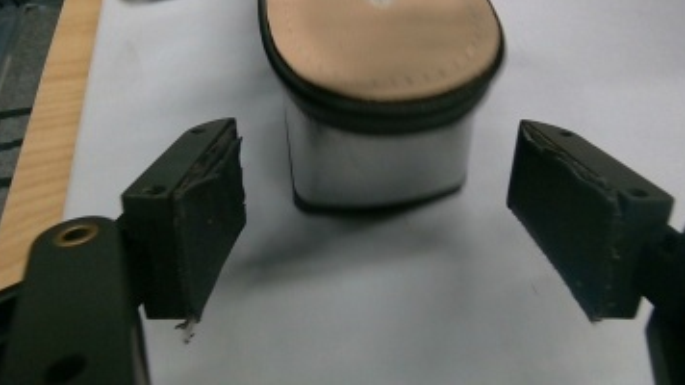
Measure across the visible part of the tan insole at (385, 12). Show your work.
Physical size ≈ 5.4 cm
Opposite edges: (268, 12), (493, 12)
Size in pixels = 493 - 268 = 225 px
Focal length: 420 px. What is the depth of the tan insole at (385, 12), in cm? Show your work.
Distance from the camera = focal length * physical size / size in pixels = 420 * 5.4 / 225 = 10.1 cm
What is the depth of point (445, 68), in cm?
8.9
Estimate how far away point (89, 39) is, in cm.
17.1
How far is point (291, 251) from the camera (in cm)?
11.7
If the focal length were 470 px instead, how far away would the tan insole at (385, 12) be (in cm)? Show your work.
Distance from the camera = focal length * physical size / size in pixels = 470 * 5.4 / 225 = 11.3 cm
